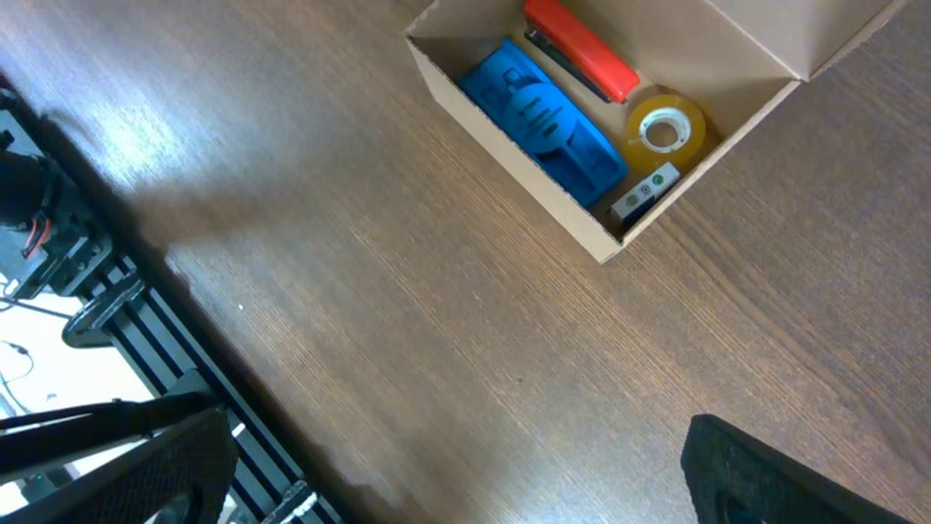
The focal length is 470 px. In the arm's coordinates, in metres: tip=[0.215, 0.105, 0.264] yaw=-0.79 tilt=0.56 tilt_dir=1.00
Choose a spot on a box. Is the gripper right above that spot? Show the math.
Box: at (732, 51)
Where the gripper would land: (509, 346)
Offset right in the image: about 0.138 m
Offset up in the image: about 0.182 m
Image right, in the arm's axes = (cos(yaw), sin(yaw)) = (cos(-0.79), sin(-0.79)) = (0.704, -0.710)
Image up, in the arm's axes = (-sin(yaw), cos(yaw)) = (0.710, 0.704)
Move = offset right * image right + offset up * image up = 0.138 * (0.704, -0.710) + 0.182 * (0.710, 0.704) = (0.226, 0.030) m
Goal = tip + move = (0.215, 0.105) + (0.226, 0.030) = (0.441, 0.135) m
Length of the move = sqrt(0.226^2 + 0.030^2) = 0.228 m
Lined up (within 0.02 m)? 0.228 >= 0.02, so no
